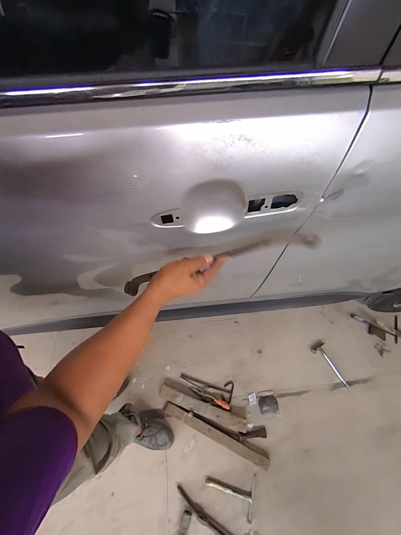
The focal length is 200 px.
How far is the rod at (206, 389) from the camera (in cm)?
111.9
